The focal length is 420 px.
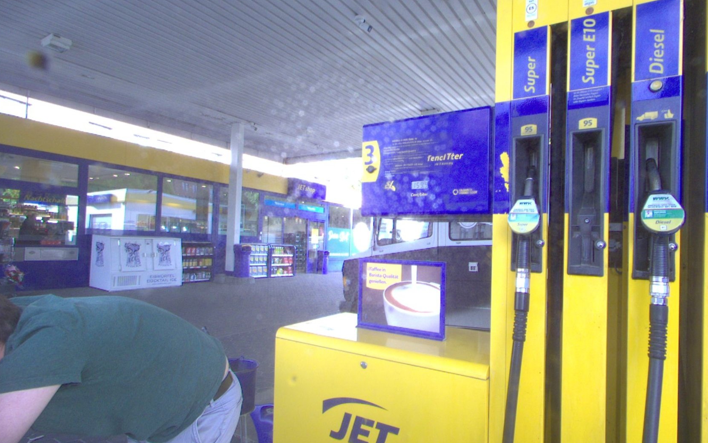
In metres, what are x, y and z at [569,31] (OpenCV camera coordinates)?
(0.58, -0.48, 1.11)

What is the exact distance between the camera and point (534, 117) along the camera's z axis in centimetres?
116

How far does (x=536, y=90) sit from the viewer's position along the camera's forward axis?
3.75 ft

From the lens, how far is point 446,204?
4.14 feet

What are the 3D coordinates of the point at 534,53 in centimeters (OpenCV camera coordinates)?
(51, -45, 116)

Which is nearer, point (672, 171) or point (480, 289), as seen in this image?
point (672, 171)

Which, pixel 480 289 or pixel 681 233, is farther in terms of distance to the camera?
pixel 480 289

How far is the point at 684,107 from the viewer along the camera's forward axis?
112 cm

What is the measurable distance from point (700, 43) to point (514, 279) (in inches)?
161

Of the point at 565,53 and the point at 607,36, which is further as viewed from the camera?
the point at 565,53

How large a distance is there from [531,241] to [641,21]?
58cm

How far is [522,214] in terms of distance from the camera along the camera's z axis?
1.15m

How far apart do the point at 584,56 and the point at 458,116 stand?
45 centimetres

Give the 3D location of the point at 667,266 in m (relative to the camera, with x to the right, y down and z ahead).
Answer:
(1.17, 0.16, 1.52)

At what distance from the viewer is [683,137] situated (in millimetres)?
1209

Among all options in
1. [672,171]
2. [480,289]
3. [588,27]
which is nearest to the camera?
[672,171]

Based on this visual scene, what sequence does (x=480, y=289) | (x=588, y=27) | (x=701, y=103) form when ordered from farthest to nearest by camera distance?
(x=480, y=289), (x=701, y=103), (x=588, y=27)

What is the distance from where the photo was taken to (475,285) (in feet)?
17.4

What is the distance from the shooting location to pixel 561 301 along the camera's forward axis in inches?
186

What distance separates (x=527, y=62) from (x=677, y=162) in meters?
0.47

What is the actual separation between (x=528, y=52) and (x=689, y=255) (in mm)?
737

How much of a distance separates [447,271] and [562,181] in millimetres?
4284

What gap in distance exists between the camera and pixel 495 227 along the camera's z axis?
133cm
